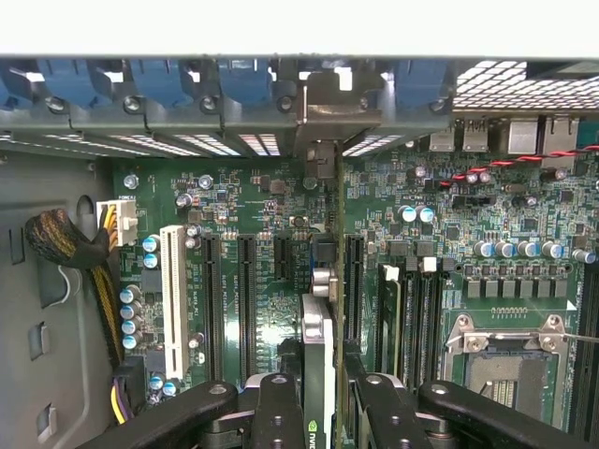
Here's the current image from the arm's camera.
[request] In terms of depth, which comes first from the camera: the gpu at [318, 355] or the motherboard at [263, 310]?
[reply] the gpu
[request] what is distance between the gpu at [318, 355] and the motherboard at [263, 310]
I need it in cm. No need to be exact.
[reply] 8 cm
[request] Which is nearest the camera out of the spot at [20, 231] and the spot at [501, 307]?
[reply] the spot at [20, 231]
